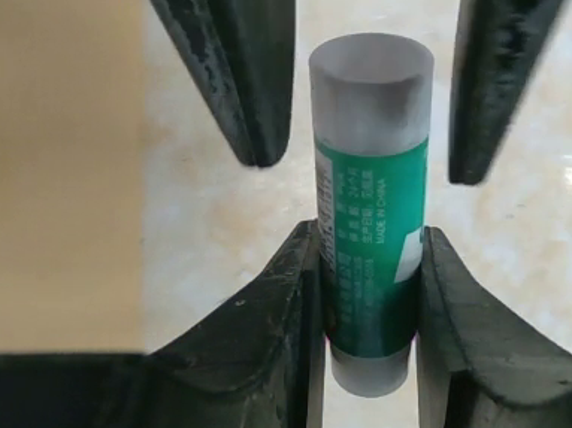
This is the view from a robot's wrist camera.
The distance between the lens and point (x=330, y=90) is 95 mm.
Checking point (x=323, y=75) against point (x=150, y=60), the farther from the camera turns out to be point (x=150, y=60).
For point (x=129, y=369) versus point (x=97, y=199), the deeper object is point (x=97, y=199).
